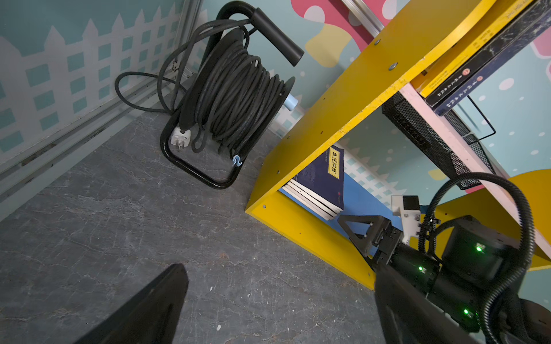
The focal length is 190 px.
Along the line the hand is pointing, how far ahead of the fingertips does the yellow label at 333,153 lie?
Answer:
~383 millimeters
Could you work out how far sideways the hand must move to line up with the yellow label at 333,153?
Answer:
140 millimeters to the right
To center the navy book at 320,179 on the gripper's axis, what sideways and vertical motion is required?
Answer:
89 millimeters to the right / 119 millimeters down
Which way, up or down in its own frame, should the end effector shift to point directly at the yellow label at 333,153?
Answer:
down
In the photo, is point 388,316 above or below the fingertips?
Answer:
below
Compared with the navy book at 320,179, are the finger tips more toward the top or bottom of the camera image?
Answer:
bottom
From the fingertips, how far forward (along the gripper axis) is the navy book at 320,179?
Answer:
~289 millimeters
